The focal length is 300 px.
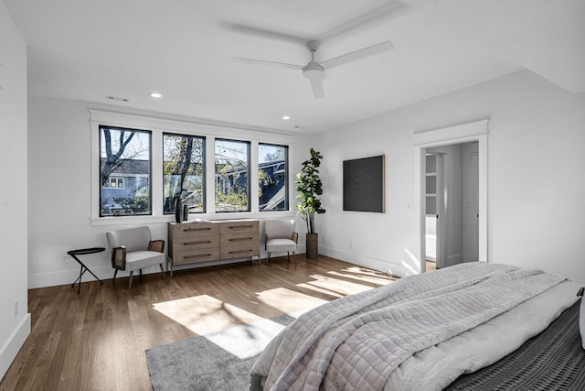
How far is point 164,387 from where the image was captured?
196 cm

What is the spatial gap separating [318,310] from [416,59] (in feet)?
8.72

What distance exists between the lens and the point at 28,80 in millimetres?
3553

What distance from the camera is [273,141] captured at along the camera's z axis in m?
6.05

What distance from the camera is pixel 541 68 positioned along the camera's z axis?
2.29m

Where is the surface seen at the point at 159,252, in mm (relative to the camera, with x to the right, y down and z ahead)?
(-2010, 857, 4551)

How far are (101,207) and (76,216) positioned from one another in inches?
13.5

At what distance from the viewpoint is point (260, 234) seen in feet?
18.5

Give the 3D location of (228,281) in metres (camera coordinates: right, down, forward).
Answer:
(-0.93, 1.26, 4.43)

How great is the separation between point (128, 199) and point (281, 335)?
4.18 metres

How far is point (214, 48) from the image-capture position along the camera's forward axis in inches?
108

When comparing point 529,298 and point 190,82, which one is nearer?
point 529,298

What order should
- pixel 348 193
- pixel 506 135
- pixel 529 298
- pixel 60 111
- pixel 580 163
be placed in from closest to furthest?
1. pixel 529 298
2. pixel 580 163
3. pixel 506 135
4. pixel 60 111
5. pixel 348 193

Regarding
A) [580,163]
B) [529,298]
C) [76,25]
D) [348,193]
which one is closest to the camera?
[529,298]

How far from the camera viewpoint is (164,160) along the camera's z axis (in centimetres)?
504

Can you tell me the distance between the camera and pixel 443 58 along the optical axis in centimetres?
296

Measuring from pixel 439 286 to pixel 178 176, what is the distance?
14.7 ft

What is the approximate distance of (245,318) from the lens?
3.08m

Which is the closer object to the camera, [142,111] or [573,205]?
[573,205]

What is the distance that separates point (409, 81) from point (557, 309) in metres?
2.81

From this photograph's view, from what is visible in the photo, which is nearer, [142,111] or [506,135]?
[506,135]

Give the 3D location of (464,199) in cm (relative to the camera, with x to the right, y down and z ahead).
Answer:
(304, 6, 531)

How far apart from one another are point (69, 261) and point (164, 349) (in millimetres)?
2804
